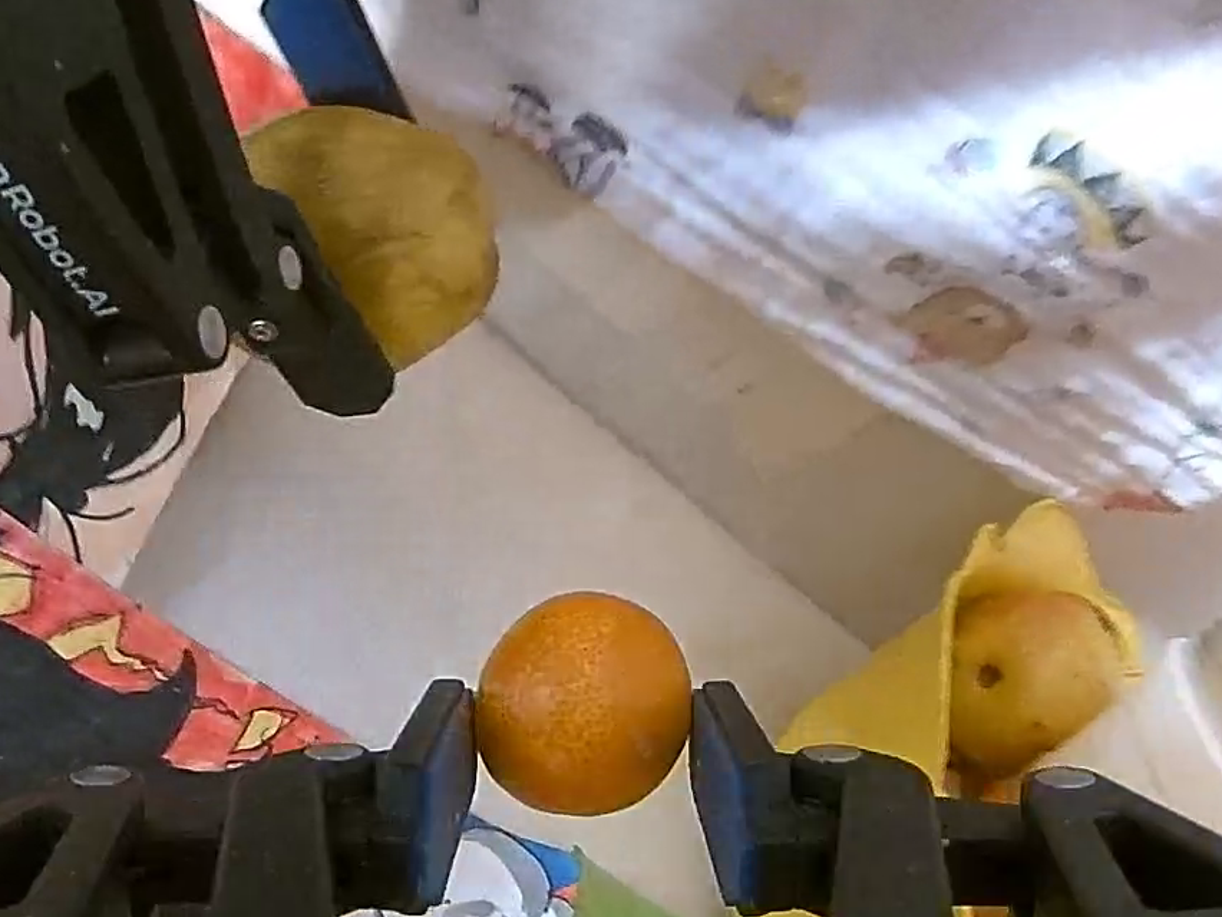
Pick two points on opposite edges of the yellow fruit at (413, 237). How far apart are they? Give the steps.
Actual size ≈ 5.1 cm
Opposite edges: (317, 106), (474, 320)
Apparent size = √((474 - 317)² + (320 - 106)²) = 265 px
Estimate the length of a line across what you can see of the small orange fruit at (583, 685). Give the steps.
Actual size ≈ 3.0 cm
Opposite edges: (583, 593), (583, 814)
Apparent size = 814 - 593 = 221 px
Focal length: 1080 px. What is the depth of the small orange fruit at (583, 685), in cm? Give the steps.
Depth = focal length · actual size / apparent size = 1080 · 3.0 / 221 = 14.7 cm
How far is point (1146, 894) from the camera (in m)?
0.073
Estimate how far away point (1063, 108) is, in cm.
22.3
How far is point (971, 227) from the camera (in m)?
0.242
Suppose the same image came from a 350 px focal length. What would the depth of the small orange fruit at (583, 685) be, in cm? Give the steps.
Depth = focal length · actual size / apparent size = 350 · 3.0 / 221 = 4.8 cm
